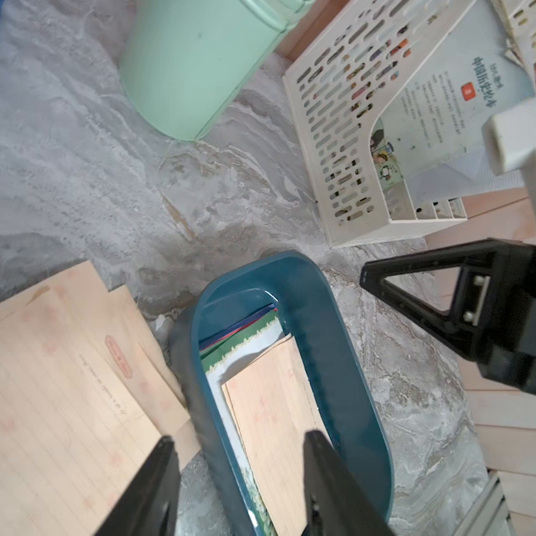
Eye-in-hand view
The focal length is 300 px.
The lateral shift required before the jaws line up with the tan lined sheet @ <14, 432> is 5.4 inches to the left.
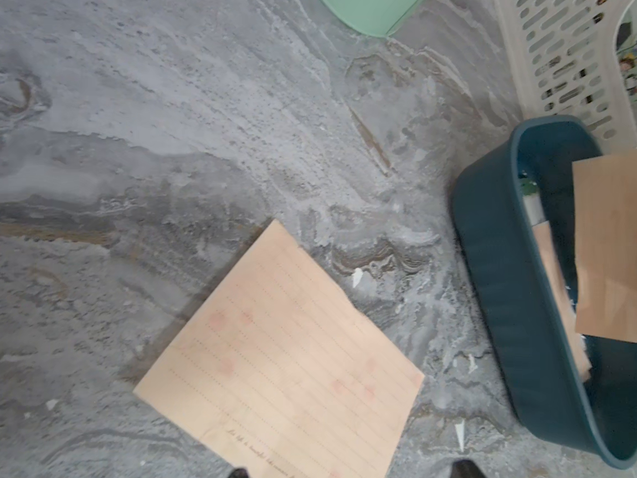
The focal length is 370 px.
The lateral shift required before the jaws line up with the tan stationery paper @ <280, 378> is 1.5 inches to the left.
